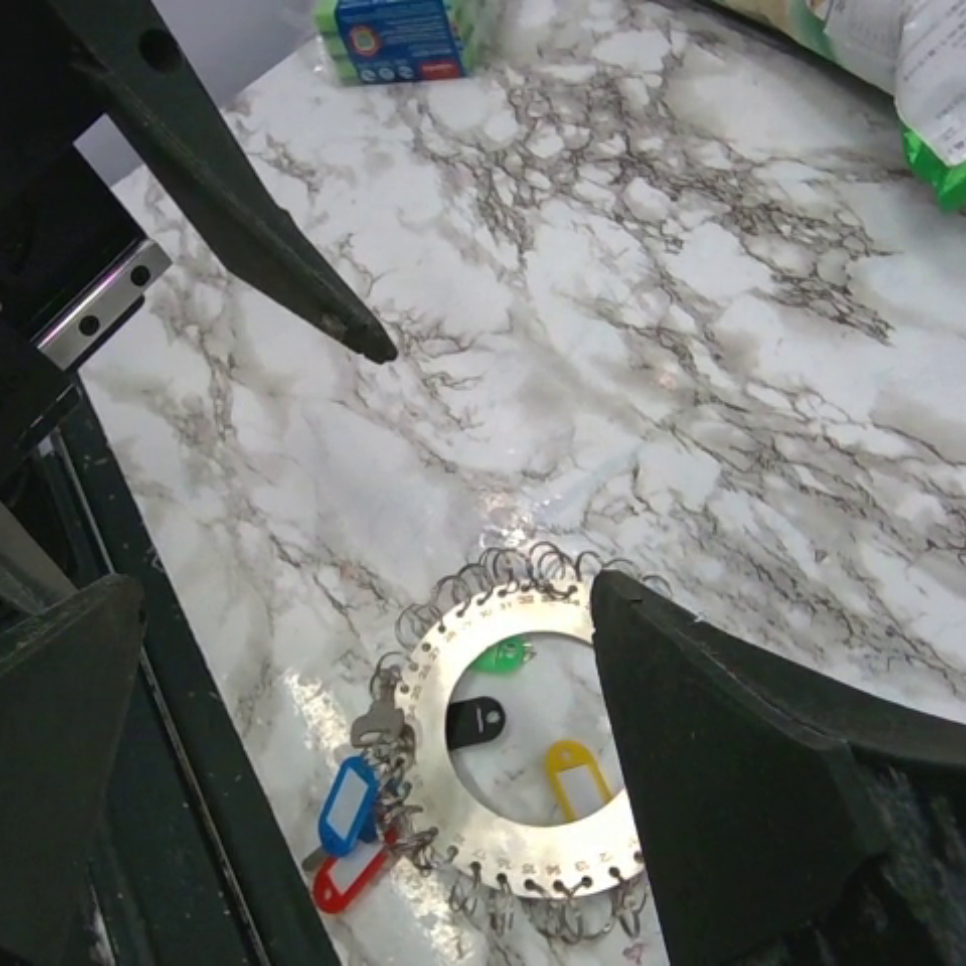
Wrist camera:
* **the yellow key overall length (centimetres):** 3.0
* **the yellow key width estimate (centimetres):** 2.1
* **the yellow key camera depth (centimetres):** 33.8
